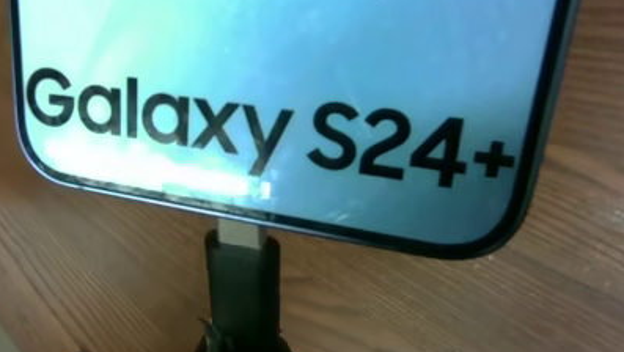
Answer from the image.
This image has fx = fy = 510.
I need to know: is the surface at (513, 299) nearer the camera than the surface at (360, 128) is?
no

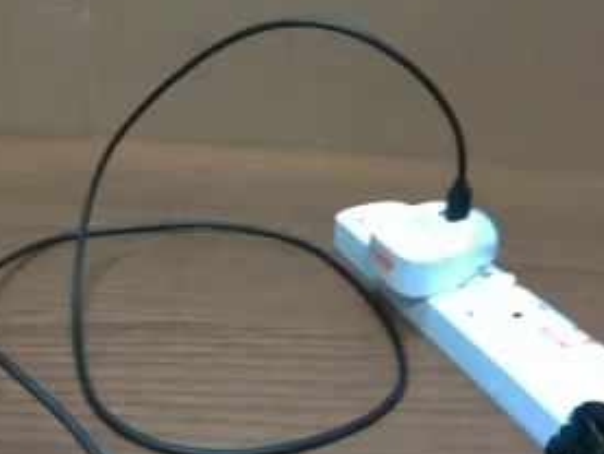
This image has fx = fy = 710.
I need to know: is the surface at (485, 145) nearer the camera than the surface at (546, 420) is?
no

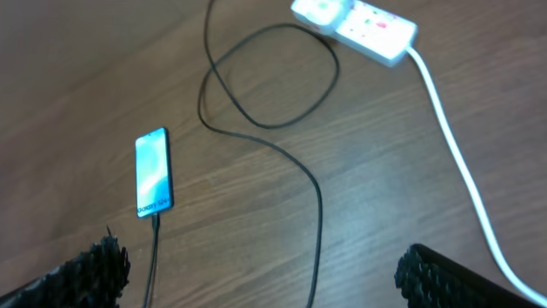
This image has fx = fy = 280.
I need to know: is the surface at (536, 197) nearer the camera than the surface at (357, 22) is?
yes

